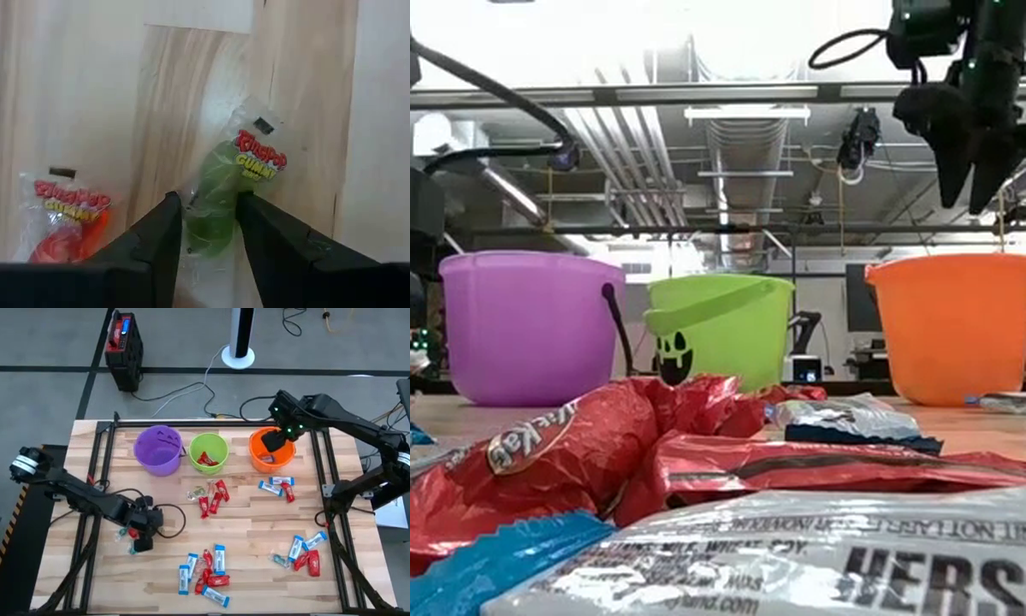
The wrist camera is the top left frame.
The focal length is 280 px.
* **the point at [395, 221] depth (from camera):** 11.5 cm
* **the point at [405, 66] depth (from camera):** 11.4 cm
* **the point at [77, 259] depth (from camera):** 10.4 cm
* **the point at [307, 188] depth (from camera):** 11.2 cm
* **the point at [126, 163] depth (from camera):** 10.6 cm
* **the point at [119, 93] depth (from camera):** 10.5 cm
